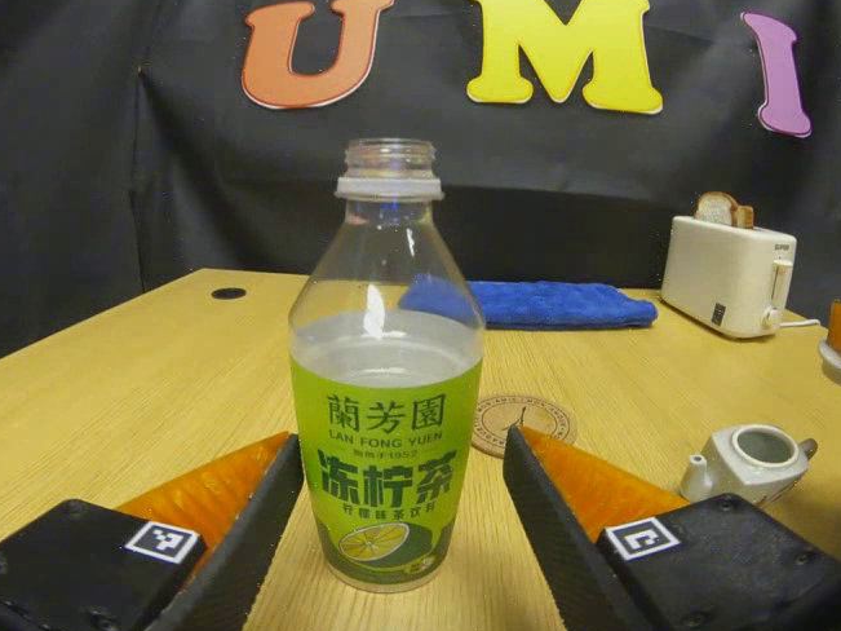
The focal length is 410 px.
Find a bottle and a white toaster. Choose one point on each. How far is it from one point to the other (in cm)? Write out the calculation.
Bottle: pixel (385, 313), depth: about 11.3 cm
White toaster: pixel (730, 261), depth: about 41.0 cm
Gap in the image plane: about 43.0 cm
Depth gap = 41.0 - 11.3 = 29.7 cm
Total distance = sqrt(gap in the image plane^2 + depth gap^2) = sqrt(43.0^2 + 29.7^2) = 52.3 cm
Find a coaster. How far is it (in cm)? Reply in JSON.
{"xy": [500, 410], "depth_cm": 28.5}
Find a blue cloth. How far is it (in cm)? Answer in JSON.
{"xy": [540, 304], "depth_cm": 48.7}
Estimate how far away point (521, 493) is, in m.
0.120
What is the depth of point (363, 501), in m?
0.117
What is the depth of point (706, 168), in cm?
58.9
